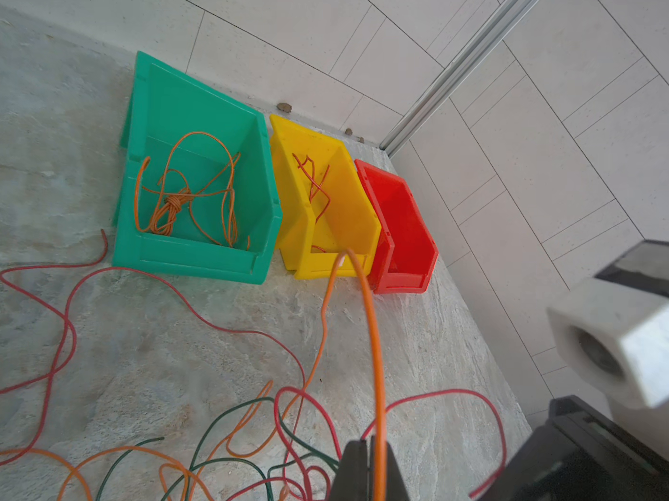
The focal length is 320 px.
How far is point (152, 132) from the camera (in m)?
0.331
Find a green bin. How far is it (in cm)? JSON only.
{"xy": [175, 107], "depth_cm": 31.9}
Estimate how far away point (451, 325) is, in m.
0.565
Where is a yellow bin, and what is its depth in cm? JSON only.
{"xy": [306, 143], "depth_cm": 41.2}
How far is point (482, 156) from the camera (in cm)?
65.3
